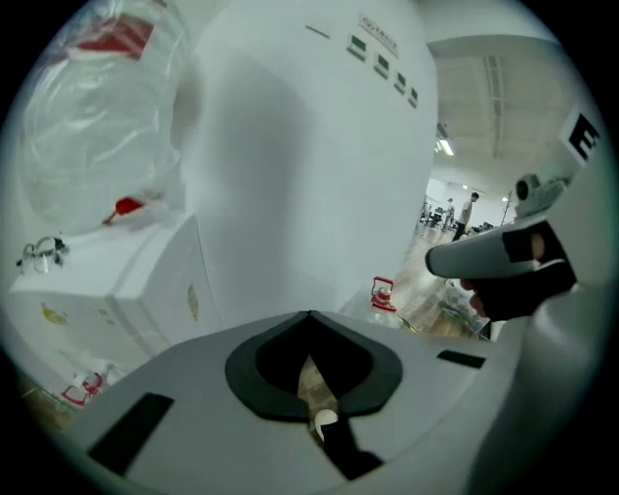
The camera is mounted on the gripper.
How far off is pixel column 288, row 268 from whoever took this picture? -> roughly 46.3 cm
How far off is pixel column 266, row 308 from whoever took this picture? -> roughly 48.9 cm
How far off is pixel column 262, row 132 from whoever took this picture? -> roughly 26.7 cm
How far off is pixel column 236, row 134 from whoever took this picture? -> roughly 24.4 cm
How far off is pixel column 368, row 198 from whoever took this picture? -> roughly 50.9 cm
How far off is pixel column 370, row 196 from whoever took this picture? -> roughly 51.1 cm
